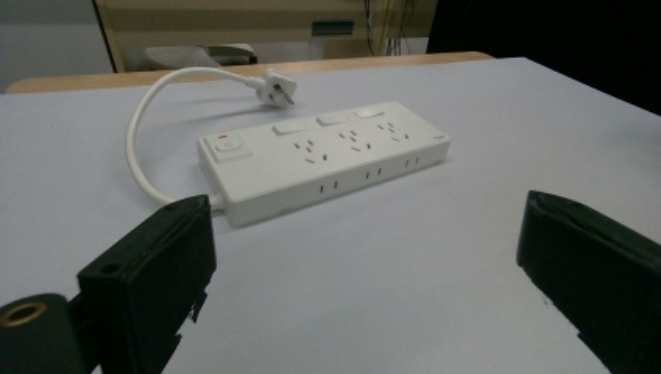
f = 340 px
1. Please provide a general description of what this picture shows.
A white power strip with its cord and plug lies on a white-covered surface.
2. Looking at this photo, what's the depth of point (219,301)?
0.192 m
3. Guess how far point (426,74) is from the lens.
0.519 m
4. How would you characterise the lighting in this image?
The lighting is rather dim, with a dark area at the upper right.
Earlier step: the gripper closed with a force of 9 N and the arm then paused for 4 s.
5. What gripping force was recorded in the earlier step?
The recorded gripping force was 9 N.
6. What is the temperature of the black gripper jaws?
The photo cannot show that.
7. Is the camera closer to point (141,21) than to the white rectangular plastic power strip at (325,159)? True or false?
False
